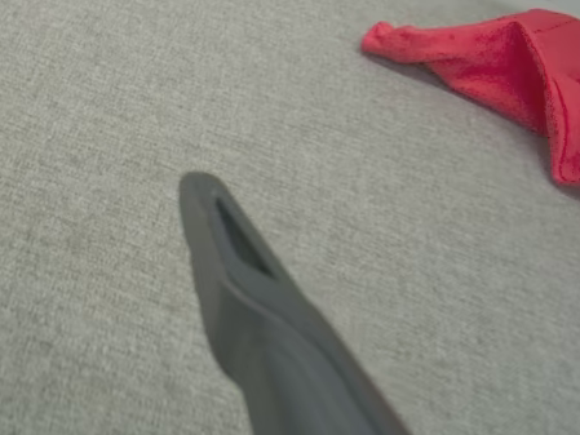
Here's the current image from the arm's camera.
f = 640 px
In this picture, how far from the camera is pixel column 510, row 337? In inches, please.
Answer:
8.4 in
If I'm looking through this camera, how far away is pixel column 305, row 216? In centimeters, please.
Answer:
20.8 cm
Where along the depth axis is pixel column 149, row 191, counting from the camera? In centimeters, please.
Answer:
18.7 cm
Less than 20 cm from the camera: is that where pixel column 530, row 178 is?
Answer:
no
